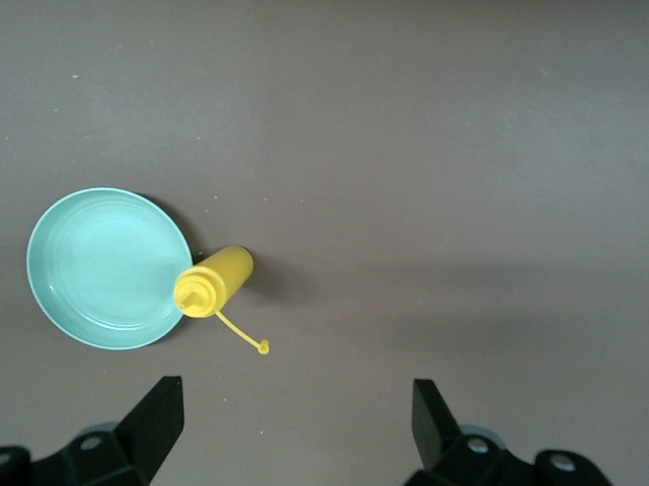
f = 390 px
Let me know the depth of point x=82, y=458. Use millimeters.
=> 99 millimeters
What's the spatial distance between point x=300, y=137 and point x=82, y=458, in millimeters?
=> 406 millimeters
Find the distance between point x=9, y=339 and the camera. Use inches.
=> 19.9 inches
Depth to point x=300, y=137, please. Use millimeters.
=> 461 millimeters
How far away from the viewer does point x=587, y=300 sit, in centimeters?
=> 49.2 centimeters
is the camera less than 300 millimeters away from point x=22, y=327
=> no
